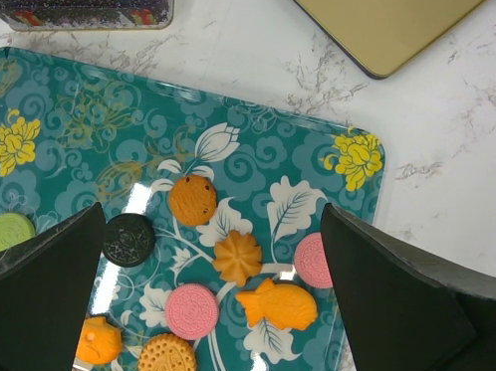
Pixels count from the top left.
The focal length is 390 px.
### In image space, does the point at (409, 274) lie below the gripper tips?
Yes.

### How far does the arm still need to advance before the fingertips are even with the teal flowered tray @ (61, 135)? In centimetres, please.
About 17.3 cm, forward only.

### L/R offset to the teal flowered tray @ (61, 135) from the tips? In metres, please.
Probably 0.140 m left.

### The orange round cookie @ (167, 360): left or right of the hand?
Left, judging by the image.

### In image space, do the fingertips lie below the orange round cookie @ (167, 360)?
No.

